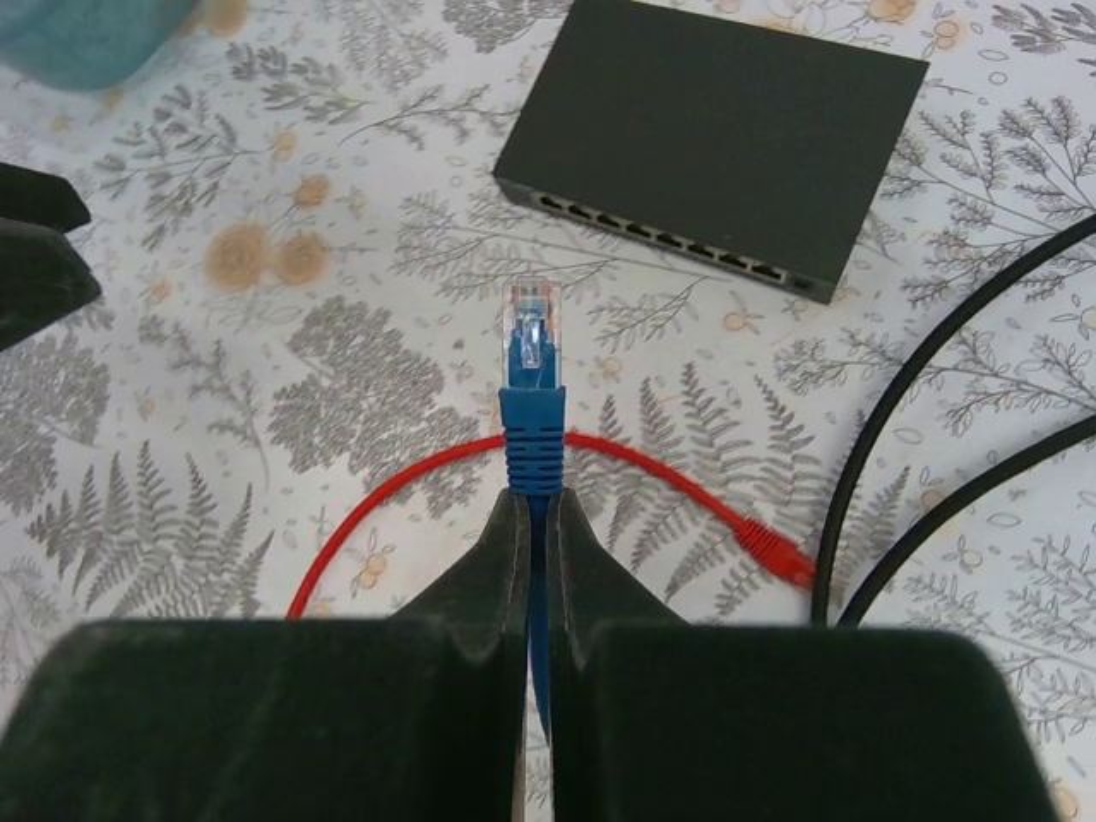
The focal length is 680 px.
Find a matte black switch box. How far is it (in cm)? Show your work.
Location: (728, 144)
Edge pixels: (541, 73), (878, 184)
Span in the image = sqrt((878 - 541)^2 + (184 - 73)^2) = 355 px
True span ≈ 15.6 cm
Depth = focal length * true span / span in the image = 680 * 15.6 / 355 = 29.9 cm
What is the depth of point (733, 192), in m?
0.277
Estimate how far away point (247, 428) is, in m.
0.343
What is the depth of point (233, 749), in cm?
3.0
